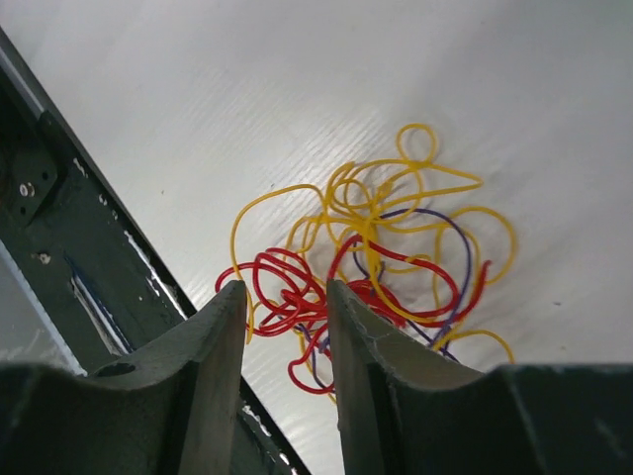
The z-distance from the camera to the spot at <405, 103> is 8.3 inches.
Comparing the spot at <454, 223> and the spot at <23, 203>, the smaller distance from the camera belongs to the spot at <454, 223>.
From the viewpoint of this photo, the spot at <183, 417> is 2.6 inches away.
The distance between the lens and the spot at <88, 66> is 11.2 inches.
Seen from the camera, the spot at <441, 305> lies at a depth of 8.5 inches.
